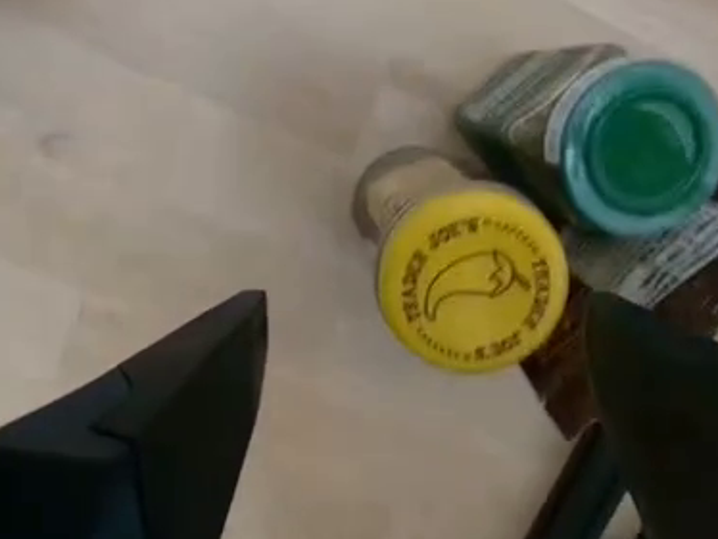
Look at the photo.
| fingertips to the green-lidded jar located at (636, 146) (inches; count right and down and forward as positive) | (2.2, -0.6, 2.2) |
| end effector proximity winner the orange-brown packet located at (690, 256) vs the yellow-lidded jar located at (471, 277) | yellow-lidded jar |
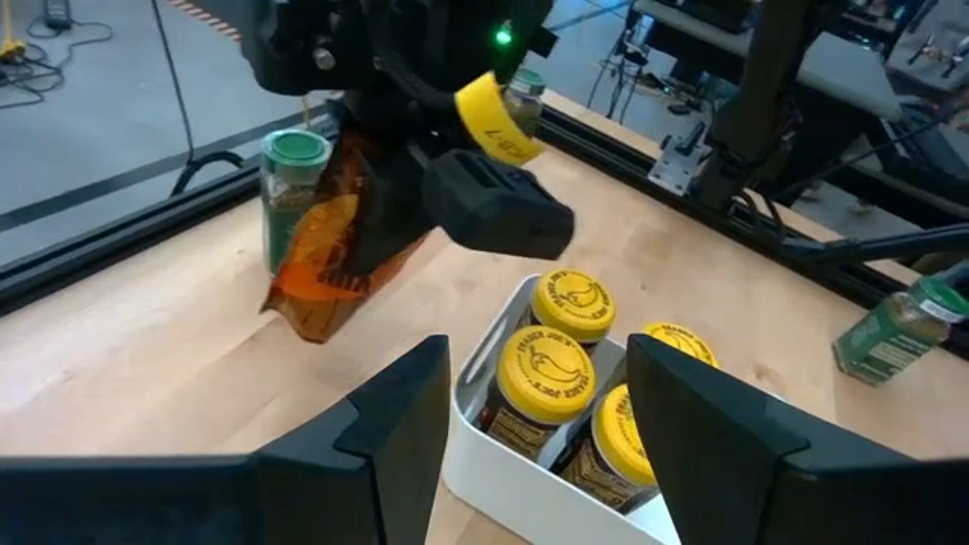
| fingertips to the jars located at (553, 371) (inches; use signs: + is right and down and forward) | (0.8, 2.6, 4.3) |
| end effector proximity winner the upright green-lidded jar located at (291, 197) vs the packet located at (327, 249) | packet |
